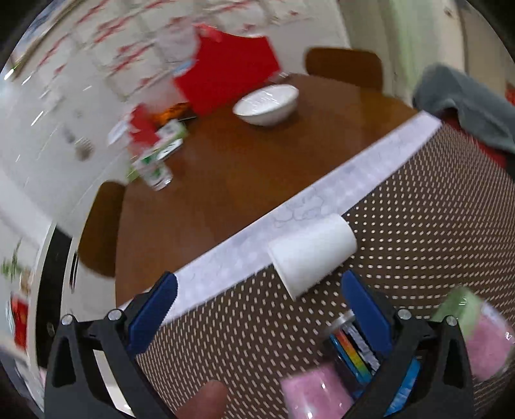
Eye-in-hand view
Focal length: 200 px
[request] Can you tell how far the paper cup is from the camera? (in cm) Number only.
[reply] 18.1
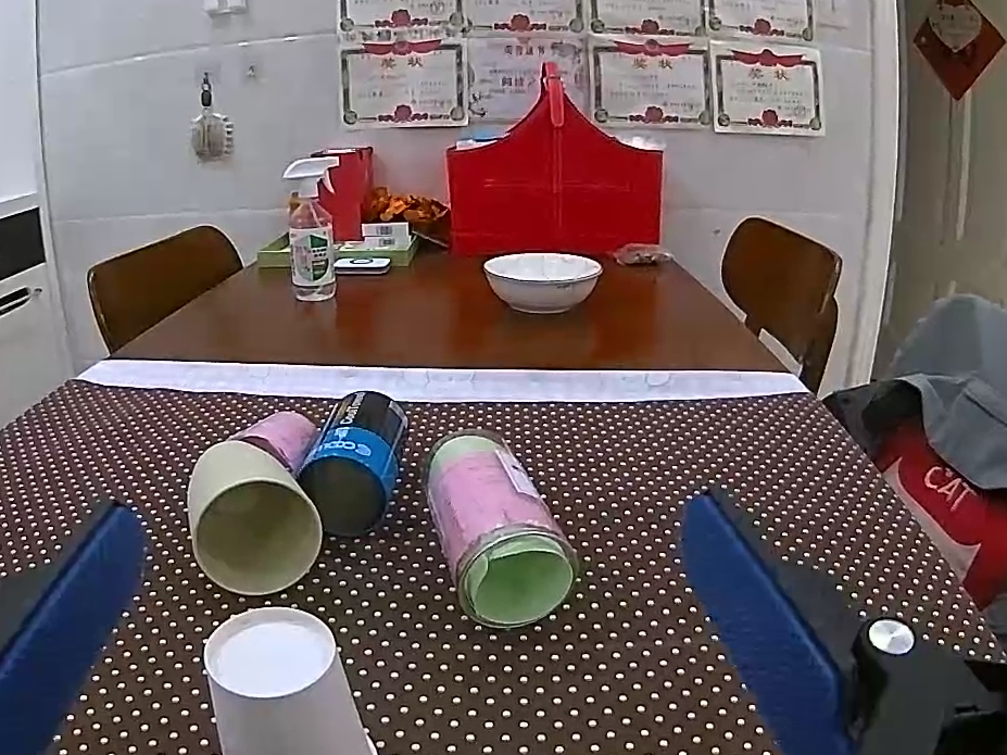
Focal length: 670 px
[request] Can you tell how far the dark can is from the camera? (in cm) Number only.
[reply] 43.3
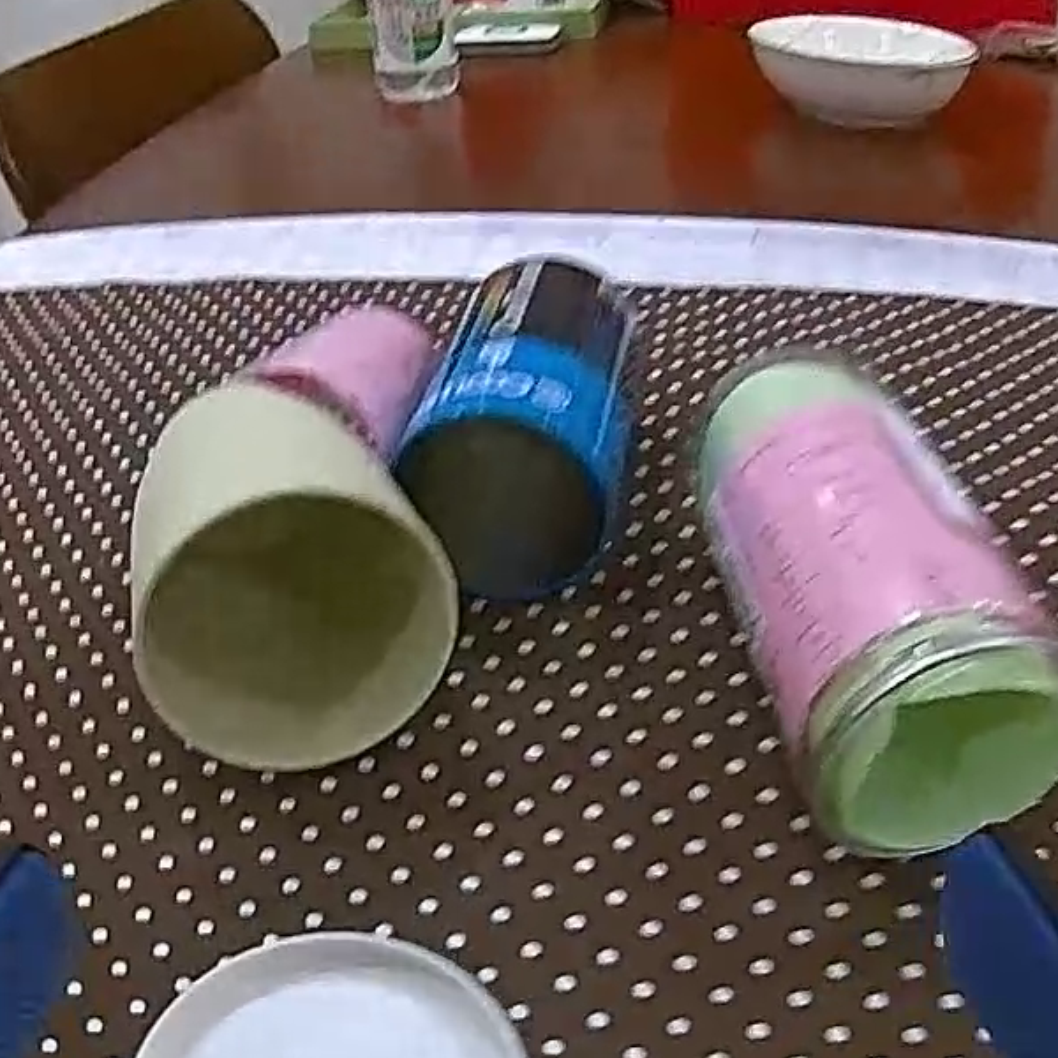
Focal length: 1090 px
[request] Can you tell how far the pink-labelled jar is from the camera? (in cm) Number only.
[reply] 22.3
